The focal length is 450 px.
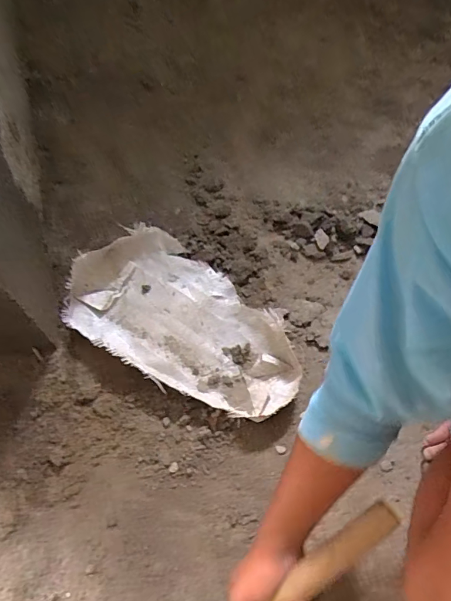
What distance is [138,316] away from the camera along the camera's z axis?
28.73 inches

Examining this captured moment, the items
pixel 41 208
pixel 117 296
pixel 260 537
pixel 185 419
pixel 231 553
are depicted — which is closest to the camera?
pixel 260 537

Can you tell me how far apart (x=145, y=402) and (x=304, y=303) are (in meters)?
0.316

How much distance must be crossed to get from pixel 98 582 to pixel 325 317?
1.736 ft

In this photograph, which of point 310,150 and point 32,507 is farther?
point 310,150

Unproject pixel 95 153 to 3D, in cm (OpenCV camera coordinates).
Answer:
(-30.0, -33.2, 106.0)

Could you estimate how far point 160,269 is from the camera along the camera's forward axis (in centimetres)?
74.5

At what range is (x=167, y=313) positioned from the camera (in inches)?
28.17

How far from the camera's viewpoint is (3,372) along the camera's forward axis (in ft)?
2.226

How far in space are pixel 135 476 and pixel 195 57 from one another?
1.032 meters

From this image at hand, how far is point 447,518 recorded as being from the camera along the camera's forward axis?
28.1 cm

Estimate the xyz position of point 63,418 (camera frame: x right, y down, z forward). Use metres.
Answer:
(-0.253, 0.185, 0.673)

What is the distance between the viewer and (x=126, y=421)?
67.3 cm

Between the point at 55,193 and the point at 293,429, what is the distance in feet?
2.032

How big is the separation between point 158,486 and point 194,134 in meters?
0.751

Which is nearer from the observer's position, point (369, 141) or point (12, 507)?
point (12, 507)

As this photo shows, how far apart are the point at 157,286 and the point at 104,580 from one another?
0.444m

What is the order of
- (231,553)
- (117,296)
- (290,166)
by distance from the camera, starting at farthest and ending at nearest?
(290,166) → (117,296) → (231,553)

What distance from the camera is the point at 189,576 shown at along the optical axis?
0.571m

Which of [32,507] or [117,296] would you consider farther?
[117,296]

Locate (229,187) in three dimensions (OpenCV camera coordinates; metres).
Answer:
(0.007, -0.218, 0.910)

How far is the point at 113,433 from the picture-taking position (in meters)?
0.666

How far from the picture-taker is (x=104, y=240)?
838mm
